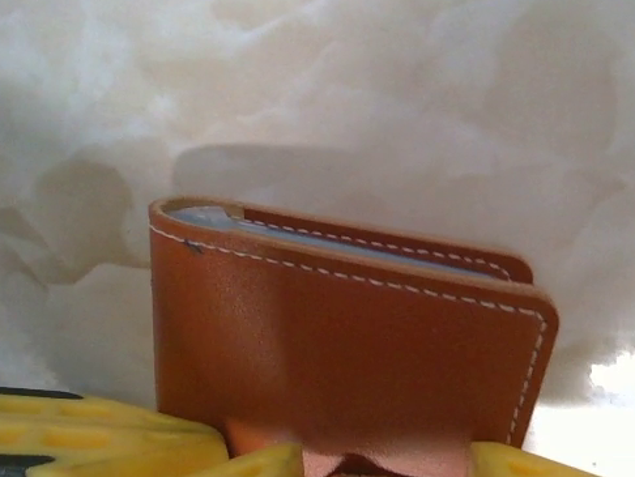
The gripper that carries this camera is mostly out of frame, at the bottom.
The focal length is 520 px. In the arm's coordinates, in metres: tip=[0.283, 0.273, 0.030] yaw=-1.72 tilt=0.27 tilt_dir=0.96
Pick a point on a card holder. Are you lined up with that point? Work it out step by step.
Card holder: pixel (380, 349)
Where the gripper would land: (390, 456)
Gap right in the image ≈ -0.002 m
Gap up in the image ≈ 0.022 m
Image right, in the arm's axes = (cos(yaw), sin(yaw)) = (cos(-1.72), sin(-1.72)) = (-0.149, -0.989)
Image up, in the arm's axes = (-sin(yaw), cos(yaw)) = (0.989, -0.149)
Move = gap right * image right + gap up * image up = -0.002 * (-0.149, -0.989) + 0.022 * (0.989, -0.149) = (0.022, -0.001) m
New position = tip + move = (0.283, 0.273) + (0.022, -0.001) = (0.305, 0.272) m
Length of the move = sqrt(0.022^2 + (-0.001)^2) = 0.022 m
Lined up (within 0.02 m)? 0.022 >= 0.02, so no
